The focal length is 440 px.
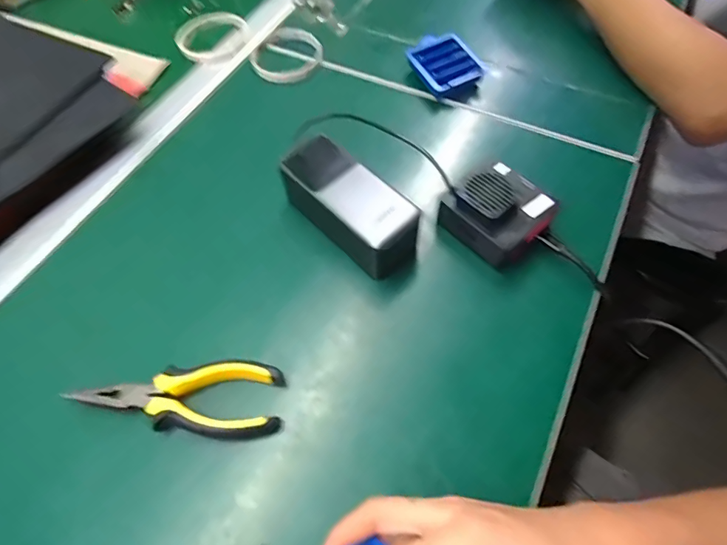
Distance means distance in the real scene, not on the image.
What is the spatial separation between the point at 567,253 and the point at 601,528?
20.3 cm

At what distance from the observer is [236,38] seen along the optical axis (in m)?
0.532

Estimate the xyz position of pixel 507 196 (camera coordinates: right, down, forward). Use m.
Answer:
(0.117, -0.061, 0.355)

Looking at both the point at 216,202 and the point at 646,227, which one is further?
the point at 646,227

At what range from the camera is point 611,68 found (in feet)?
1.603

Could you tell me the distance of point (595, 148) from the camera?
17.13 inches

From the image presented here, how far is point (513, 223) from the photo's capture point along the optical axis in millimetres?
360

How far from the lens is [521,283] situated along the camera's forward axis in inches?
14.39

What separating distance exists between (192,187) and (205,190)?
0.042 feet

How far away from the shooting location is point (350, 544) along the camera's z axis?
244 mm

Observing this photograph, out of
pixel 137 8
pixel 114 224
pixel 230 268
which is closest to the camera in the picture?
pixel 114 224

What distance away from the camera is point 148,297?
0.459m

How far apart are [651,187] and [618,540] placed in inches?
21.44

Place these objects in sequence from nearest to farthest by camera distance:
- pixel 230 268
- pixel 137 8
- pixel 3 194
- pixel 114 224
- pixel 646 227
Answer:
1. pixel 3 194
2. pixel 114 224
3. pixel 230 268
4. pixel 137 8
5. pixel 646 227

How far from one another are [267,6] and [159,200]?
0.297 meters

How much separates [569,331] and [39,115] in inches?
20.14

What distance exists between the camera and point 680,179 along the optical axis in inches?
23.58

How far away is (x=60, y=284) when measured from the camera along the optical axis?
1.355 feet

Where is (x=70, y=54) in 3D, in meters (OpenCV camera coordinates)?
(-0.311, -0.232, 0.467)

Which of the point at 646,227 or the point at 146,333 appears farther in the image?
the point at 646,227

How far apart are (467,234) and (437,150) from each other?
0.148 m

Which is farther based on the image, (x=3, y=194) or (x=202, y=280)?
(x=202, y=280)

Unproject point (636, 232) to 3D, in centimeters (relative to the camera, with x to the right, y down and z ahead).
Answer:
(43.1, -6.2, 69.4)
